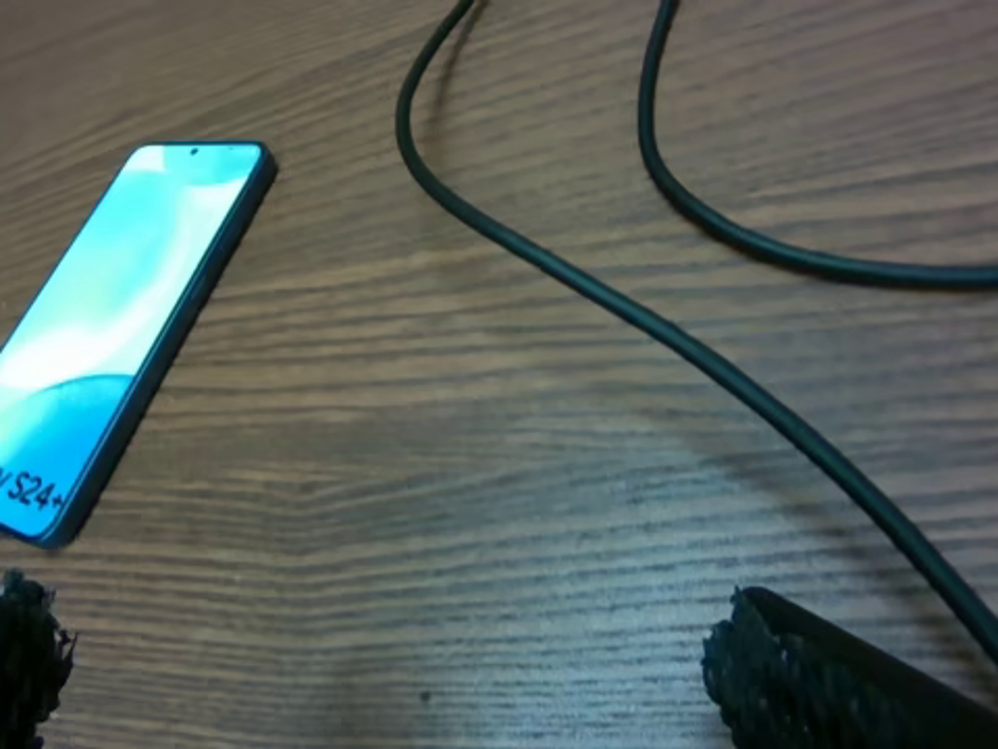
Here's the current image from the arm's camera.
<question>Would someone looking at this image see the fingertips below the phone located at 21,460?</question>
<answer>Yes.</answer>
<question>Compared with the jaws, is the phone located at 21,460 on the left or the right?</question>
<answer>Left, that's it.</answer>
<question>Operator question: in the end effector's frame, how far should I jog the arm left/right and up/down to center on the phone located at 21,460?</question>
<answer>It's 122 millimeters to the left and 44 millimeters down in the gripper's frame.</answer>
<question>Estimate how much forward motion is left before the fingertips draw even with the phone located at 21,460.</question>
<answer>That'd be 110 millimeters.</answer>
